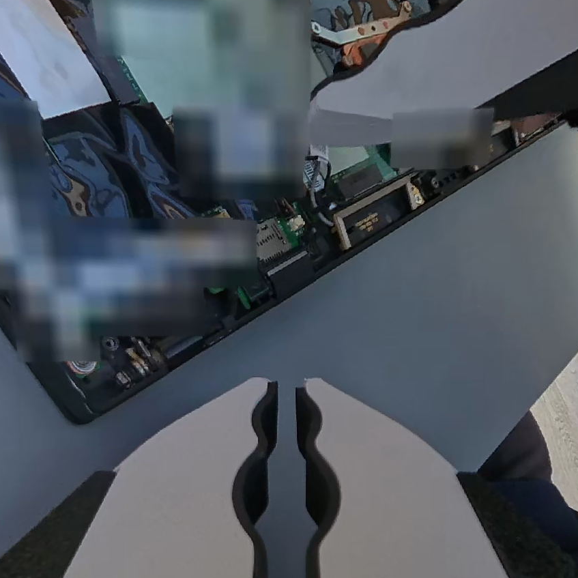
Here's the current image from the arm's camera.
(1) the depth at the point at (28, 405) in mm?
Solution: 126
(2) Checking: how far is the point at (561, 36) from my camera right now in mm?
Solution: 130
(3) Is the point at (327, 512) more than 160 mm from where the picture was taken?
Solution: nope
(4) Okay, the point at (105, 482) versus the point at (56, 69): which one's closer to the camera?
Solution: point at (105, 482)
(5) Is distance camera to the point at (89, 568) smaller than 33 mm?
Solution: nope
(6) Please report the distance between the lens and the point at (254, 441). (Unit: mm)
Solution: 97
